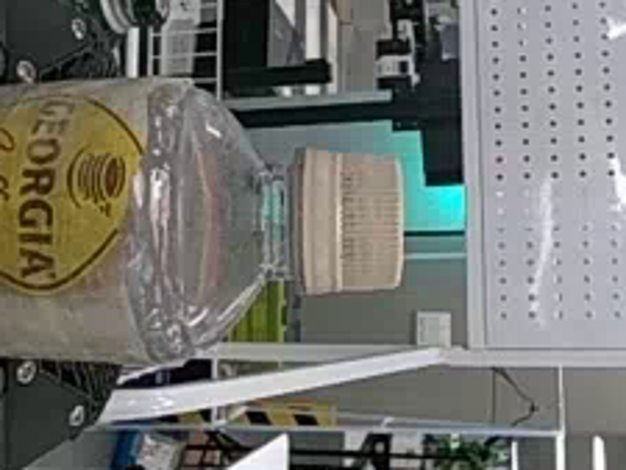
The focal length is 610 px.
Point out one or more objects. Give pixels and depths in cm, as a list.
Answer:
- beige-capped bottle (70, 221): 10.1 cm

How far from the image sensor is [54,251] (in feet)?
0.33

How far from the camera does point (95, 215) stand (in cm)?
10.0

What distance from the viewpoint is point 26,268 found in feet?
0.34

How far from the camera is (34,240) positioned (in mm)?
102
